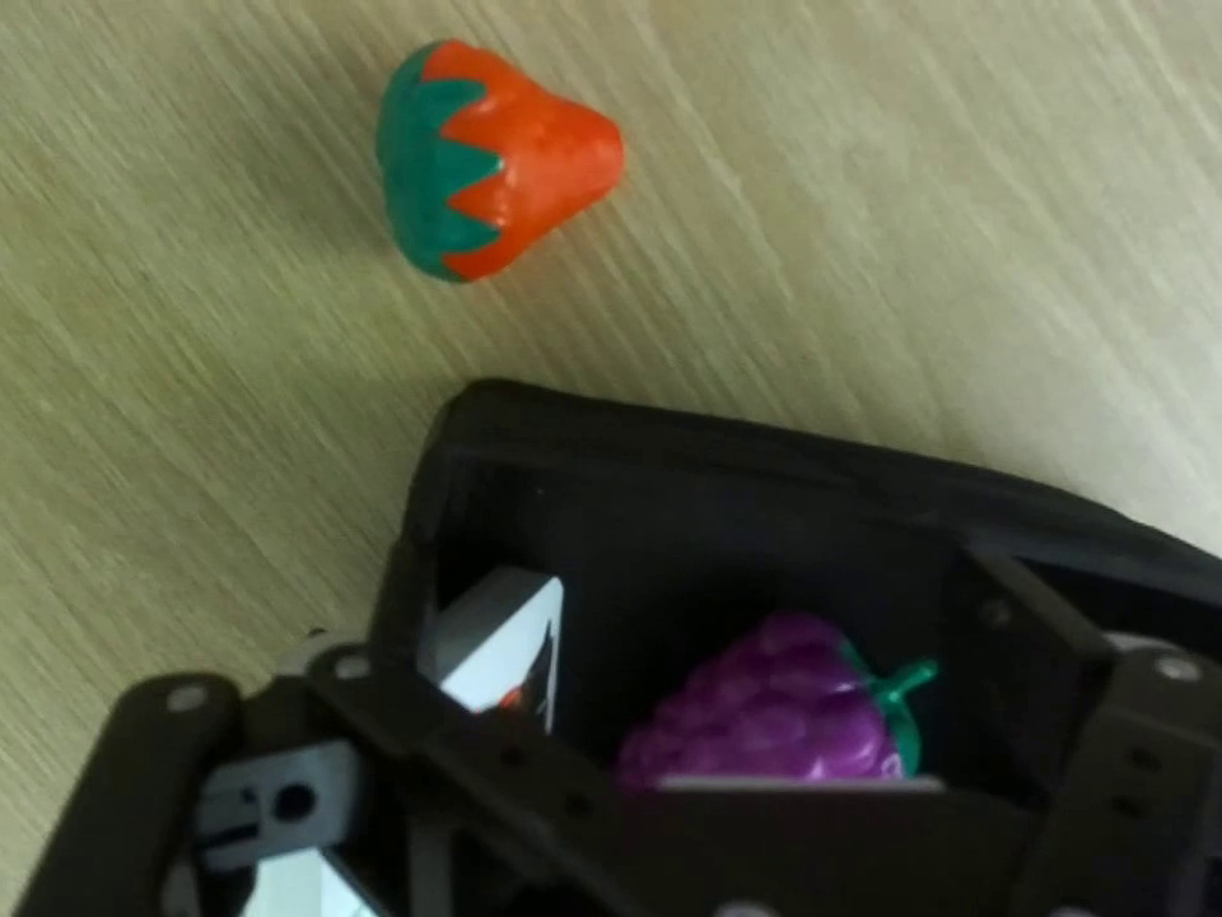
Input: The strawberry toy at pixel (x=500, y=157) less wide than 0.7 inches? Write 1 for yes and 0 for no.
Output: 0
Input: the depth at the strawberry toy at pixel (x=500, y=157)?
Output: The depth is 6.6 inches.
Input: How far away does the purple grape toy at pixel (x=783, y=715) sit from the point where this was shot?
Output: 7.7 inches, roughly.
